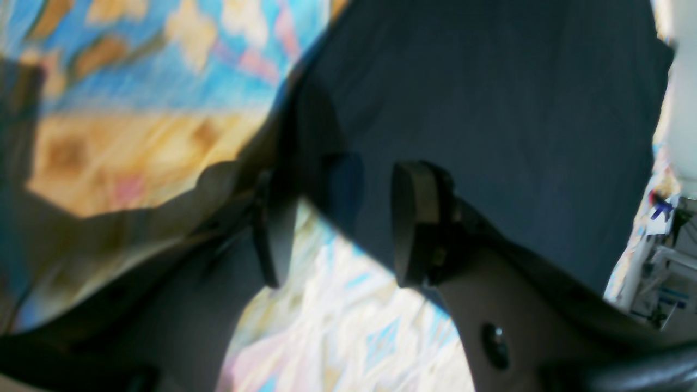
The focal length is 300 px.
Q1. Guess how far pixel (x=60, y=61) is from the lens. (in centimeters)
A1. 6.9

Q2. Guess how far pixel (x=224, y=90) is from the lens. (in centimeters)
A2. 9.1

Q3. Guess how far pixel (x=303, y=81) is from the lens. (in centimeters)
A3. 10.4

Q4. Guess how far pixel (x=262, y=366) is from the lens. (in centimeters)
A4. 12.2

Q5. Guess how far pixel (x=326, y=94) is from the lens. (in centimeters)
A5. 10.3

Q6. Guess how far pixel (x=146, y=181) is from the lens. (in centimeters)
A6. 8.3

